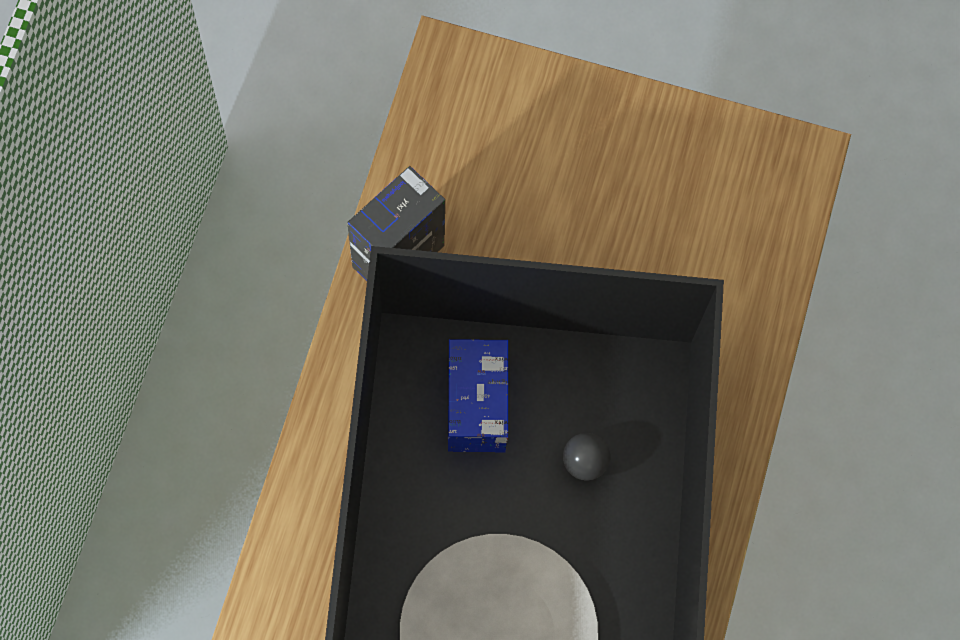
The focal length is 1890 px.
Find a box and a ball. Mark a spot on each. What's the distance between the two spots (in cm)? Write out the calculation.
Box: at (398, 220), depth ≈ 220.5 cm
Ball: at (586, 456), depth ≈ 222.8 cm
Difference across the image ≈ 35.5 cm
Depth difference = 222.8 − 220.5 = 2.3 cm
Straight-line distance = √(difference across the image² + depth difference²) = √(35.5² + 2.3²) = 35.6 cm
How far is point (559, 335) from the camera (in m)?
2.33
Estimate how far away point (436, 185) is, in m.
2.39
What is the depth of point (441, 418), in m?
2.30
